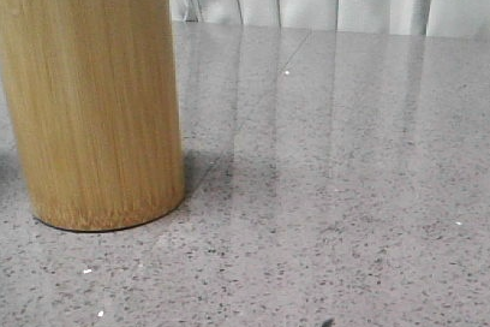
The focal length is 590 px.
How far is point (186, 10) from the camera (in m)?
0.75
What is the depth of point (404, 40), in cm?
69.4
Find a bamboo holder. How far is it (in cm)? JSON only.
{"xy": [81, 23], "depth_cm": 24.8}
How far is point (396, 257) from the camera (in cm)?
28.1
